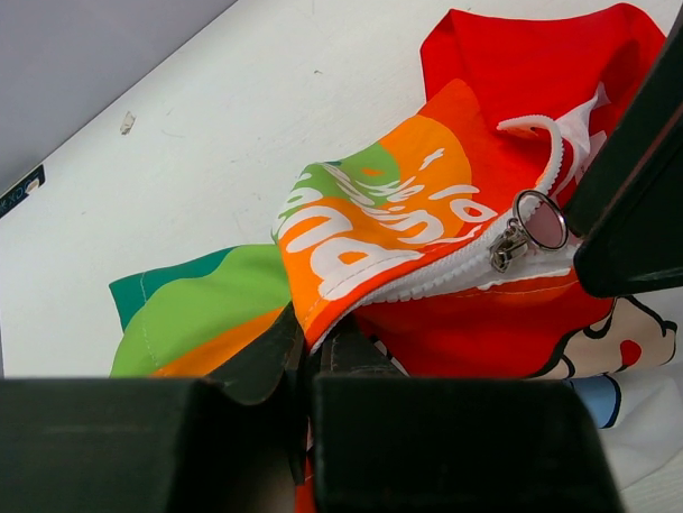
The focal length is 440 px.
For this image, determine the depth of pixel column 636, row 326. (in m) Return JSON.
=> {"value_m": 0.172}
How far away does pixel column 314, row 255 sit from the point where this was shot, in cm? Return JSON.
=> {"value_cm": 11.5}
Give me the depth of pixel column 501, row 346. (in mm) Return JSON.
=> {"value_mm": 139}
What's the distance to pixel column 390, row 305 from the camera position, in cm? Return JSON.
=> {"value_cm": 12.1}
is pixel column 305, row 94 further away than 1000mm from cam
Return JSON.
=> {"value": false}
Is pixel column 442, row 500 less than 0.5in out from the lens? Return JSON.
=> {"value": false}
